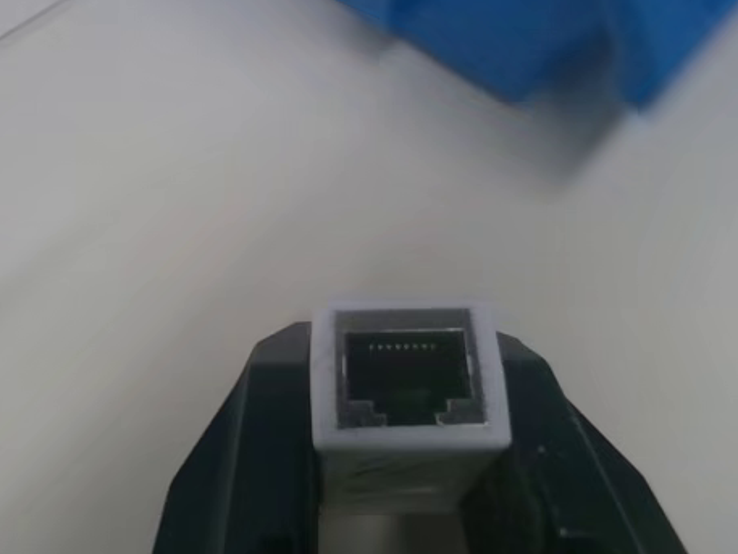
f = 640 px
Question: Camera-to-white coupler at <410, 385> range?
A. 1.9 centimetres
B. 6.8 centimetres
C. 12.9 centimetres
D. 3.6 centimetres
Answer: B. 6.8 centimetres

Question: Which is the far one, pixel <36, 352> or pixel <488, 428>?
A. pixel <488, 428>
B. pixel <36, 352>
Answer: B. pixel <36, 352>

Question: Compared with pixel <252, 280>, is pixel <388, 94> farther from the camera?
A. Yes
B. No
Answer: A. Yes

